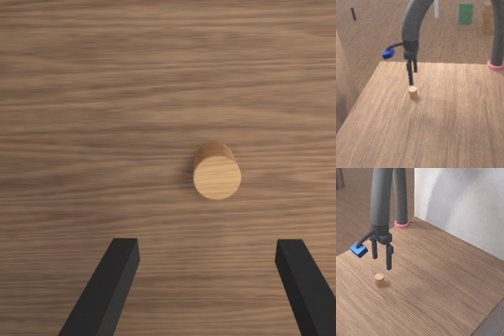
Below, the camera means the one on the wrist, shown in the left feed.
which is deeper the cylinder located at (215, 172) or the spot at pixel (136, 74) The spot at pixel (136, 74).
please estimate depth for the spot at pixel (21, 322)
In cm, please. Roughly 35.2cm.
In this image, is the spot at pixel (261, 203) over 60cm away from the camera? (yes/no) No.
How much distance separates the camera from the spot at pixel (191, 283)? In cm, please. Roughly 29.6cm.
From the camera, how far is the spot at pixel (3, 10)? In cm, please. Roughly 22.2cm.
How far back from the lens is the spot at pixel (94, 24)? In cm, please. Roughly 21.4cm.
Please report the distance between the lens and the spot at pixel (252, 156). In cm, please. Roughly 23.2cm.
